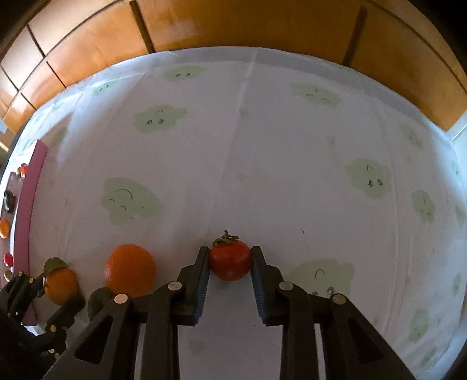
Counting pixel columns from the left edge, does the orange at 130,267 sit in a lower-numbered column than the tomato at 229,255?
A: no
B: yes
B
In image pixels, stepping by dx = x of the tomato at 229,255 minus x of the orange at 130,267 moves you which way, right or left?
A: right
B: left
A
